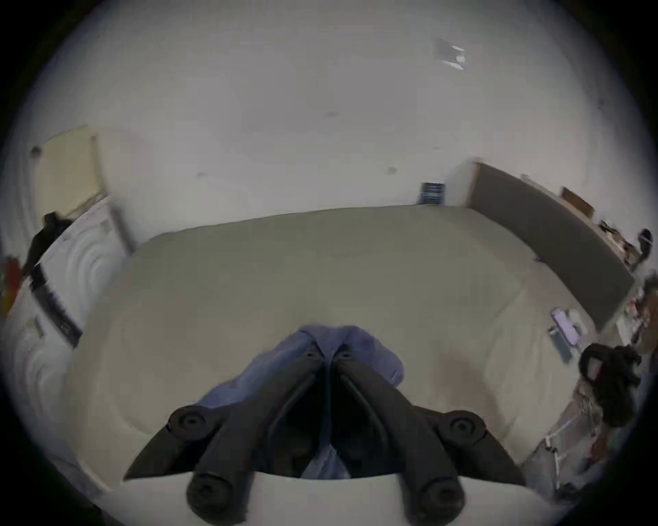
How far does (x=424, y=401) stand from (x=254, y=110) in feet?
3.660

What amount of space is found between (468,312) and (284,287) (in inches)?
19.91

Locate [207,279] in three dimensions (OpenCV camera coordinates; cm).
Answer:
(-38.8, 5.2, 54.2)

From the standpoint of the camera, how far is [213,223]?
90.8 centimetres

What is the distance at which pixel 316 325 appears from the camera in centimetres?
42.0

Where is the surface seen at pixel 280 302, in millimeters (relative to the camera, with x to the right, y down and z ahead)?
(-123, 99, 474)

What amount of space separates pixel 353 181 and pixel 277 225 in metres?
0.445

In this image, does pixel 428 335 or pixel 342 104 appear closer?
pixel 428 335

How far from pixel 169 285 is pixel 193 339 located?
28.3 centimetres

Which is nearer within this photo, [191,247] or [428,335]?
[428,335]

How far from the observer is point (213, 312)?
0.442m

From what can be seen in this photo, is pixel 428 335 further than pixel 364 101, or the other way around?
pixel 364 101

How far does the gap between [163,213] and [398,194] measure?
1333 millimetres

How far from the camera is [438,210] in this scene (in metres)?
0.944

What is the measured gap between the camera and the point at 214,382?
298mm

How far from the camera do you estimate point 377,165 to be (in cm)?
89.7

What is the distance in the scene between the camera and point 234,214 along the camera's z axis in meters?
0.913

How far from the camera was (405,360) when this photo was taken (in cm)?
34.4

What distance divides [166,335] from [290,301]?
0.360 metres

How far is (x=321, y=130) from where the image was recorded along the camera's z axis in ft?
2.466

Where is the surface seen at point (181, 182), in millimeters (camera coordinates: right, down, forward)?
(-749, -410, 738)

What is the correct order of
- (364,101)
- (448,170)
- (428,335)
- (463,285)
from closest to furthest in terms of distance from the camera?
1. (428,335)
2. (463,285)
3. (364,101)
4. (448,170)

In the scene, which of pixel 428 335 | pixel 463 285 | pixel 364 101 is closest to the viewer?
pixel 428 335
